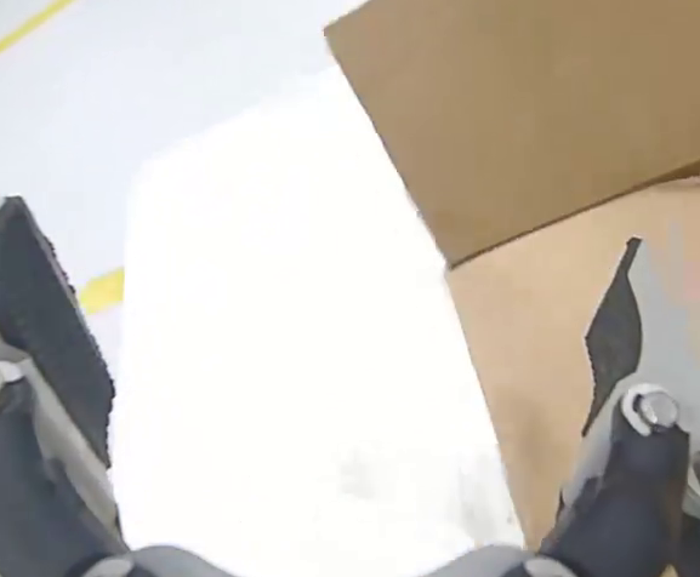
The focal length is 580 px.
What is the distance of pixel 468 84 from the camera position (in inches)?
9.05

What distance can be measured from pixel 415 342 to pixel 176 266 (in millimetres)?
270

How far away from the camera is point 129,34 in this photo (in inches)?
72.59

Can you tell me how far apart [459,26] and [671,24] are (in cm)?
8.0

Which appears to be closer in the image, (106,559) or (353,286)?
(106,559)

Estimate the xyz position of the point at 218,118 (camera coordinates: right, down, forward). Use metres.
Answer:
(-0.352, -0.457, 1.513)

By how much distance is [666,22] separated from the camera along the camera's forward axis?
0.208 metres

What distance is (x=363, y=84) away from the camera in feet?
0.775

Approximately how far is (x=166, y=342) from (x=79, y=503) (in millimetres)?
500

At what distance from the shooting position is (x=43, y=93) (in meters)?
1.974

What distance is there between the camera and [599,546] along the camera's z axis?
2.87 inches

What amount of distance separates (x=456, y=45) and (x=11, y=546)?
21.6 centimetres

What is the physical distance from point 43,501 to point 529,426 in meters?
0.198

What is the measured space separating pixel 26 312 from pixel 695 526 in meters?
0.104

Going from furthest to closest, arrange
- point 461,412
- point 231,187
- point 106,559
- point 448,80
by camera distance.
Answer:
1. point 231,187
2. point 461,412
3. point 448,80
4. point 106,559

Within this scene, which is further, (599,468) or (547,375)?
(547,375)

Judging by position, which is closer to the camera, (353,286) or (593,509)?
(593,509)

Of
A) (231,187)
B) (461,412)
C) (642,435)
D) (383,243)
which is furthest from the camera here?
(231,187)

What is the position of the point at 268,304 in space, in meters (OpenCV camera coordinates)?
(-0.071, 0.014, 0.513)

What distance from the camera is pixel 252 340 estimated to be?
0.509 metres

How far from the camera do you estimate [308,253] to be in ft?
1.669

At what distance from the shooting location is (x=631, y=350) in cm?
10.0

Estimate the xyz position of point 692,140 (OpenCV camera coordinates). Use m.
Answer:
(0.140, -0.060, 0.231)
